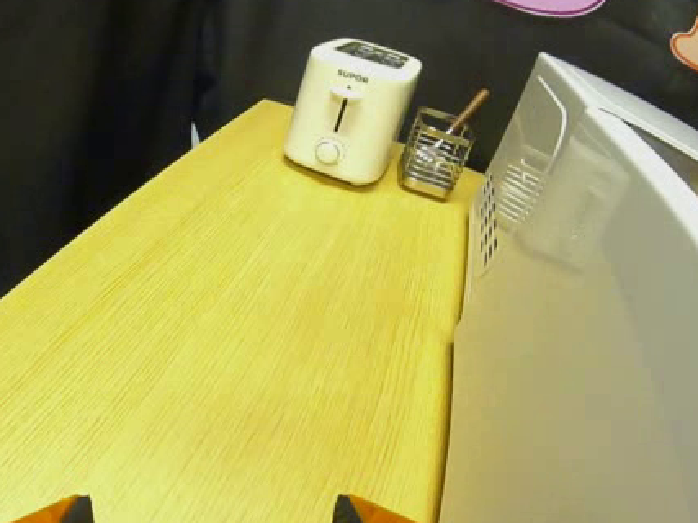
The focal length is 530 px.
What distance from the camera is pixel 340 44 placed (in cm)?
65.0

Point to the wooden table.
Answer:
(219, 344)

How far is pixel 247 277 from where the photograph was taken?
1.453ft

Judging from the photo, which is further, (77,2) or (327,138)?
(327,138)

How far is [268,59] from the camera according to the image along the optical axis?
2.678ft

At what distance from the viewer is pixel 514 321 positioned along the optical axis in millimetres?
346

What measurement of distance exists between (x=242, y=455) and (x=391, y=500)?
103 millimetres

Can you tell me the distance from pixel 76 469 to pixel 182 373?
0.108 meters

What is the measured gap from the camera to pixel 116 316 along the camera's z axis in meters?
0.355

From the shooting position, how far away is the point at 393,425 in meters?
0.357

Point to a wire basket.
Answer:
(435, 152)

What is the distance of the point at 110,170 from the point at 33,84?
29.2 cm

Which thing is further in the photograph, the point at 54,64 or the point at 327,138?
the point at 327,138

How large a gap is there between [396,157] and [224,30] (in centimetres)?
37.2

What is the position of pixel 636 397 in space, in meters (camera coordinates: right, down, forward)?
(0.119, 0.057, 0.181)

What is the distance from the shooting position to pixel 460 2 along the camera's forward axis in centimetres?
69.7

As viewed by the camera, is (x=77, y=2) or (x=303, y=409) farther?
(x=77, y=2)

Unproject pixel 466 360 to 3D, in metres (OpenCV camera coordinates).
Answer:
(0.096, 0.086, 0.403)

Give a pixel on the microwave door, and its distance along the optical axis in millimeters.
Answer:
(644, 407), 173 millimeters

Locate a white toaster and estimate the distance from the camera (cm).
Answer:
(352, 110), 58.7 cm

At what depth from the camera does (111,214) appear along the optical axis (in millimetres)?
458
